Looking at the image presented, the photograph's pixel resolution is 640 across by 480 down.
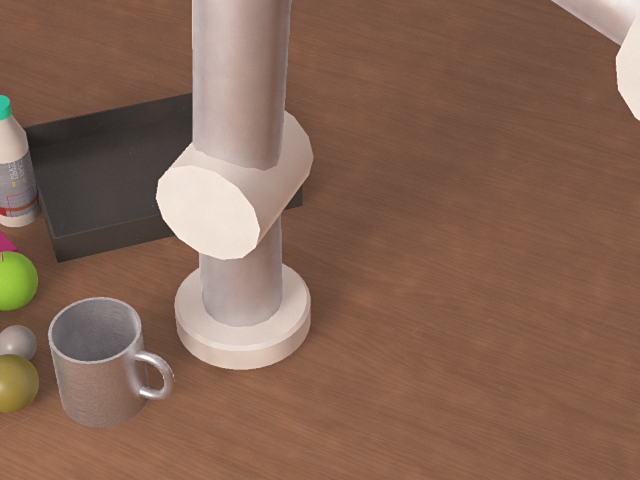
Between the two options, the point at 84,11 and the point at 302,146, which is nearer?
the point at 302,146

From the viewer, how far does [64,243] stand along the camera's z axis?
134.9 centimetres

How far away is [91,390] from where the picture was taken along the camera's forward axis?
1.155 meters

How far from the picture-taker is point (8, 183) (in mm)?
1364

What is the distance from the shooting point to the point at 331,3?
5.811 ft

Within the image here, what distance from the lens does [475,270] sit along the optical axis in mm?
1359

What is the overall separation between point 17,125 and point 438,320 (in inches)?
19.78

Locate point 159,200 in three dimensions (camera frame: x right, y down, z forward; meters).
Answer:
(-0.149, -0.037, 1.144)

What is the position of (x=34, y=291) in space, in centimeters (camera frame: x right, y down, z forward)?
(-30.0, 5.4, 129.8)

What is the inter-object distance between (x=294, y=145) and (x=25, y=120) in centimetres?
53.5

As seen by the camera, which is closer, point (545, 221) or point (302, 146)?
point (302, 146)

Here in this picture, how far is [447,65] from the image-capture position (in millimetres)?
1656

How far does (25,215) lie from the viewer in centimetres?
140.1

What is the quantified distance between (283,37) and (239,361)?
0.358m

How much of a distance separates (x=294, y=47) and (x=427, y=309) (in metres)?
0.524

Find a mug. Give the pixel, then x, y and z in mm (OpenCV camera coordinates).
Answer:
[109,379], at (-196, 130, 1150)

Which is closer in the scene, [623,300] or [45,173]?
[623,300]

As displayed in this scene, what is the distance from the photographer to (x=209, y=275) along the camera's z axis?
3.981 feet
